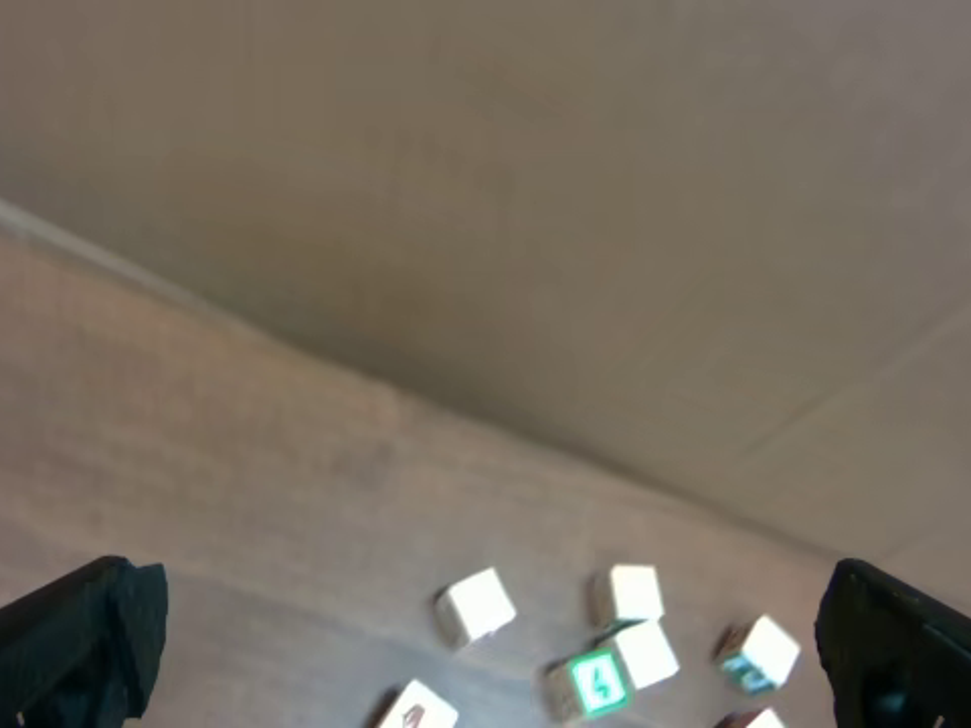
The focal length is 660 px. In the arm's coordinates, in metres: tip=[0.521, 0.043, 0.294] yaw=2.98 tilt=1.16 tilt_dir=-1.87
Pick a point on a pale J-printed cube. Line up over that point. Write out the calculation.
Pale J-printed cube: at (472, 605)
Where the gripper would land: below the picture
Gap right in the picture ~ 0.087 m
Gap up in the picture ~ 0.093 m
Picture right, in the arm's axes = (cos(yaw), sin(yaw)) = (cos(2.98), sin(2.98)) = (-0.987, 0.161)
Picture up, in the arm's axes = (-sin(yaw), cos(yaw)) = (-0.161, -0.987)
Move = gap right * picture right + gap up * picture up = 0.087 * (-0.987, 0.161) + 0.093 * (-0.161, -0.987) = (-0.101, -0.078) m
Target = tip + move = (0.521, 0.043) + (-0.101, -0.078) = (0.420, -0.035) m
Length of the move = sqrt((-0.101)**2 + (-0.078)**2) = 0.128 m
Lined up before the move (within 0.02 m)? 0.128 >= 0.02, so no
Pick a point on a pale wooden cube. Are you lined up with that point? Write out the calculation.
Pale wooden cube: at (624, 587)
Where the gripper would land: below the picture
Gap right in the picture ~ 0.184 m
Gap up in the picture ~ 0.114 m
Picture right, in the arm's axes = (cos(yaw), sin(yaw)) = (cos(2.98), sin(2.98)) = (-0.987, 0.161)
Picture up, in the arm's axes = (-sin(yaw), cos(yaw)) = (-0.161, -0.987)
Move = gap right * picture right + gap up * picture up = 0.184 * (-0.987, 0.161) + 0.114 * (-0.161, -0.987) = (-0.200, -0.083) m
Target = tip + move = (0.521, 0.043) + (-0.200, -0.083) = (0.321, -0.040) m
Length of the move = sqrt((-0.200)**2 + (-0.083)**2) = 0.217 m
Lined up (within 0.02 m)? 0.217 >= 0.02, so no
